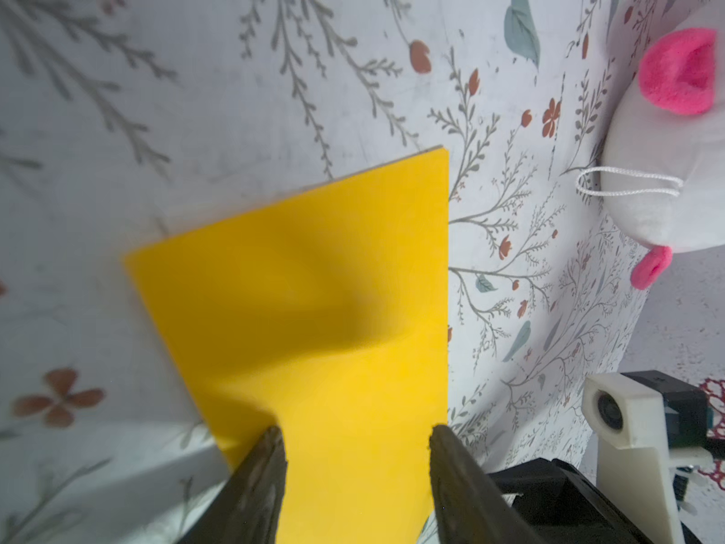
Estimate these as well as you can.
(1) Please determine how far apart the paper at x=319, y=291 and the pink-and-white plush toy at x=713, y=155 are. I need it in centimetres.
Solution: about 18.6 centimetres
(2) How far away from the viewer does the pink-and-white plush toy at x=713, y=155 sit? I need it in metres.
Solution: about 0.138 metres
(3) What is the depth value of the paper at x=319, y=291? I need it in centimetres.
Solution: about 9.0 centimetres
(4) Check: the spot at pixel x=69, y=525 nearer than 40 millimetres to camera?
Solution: no
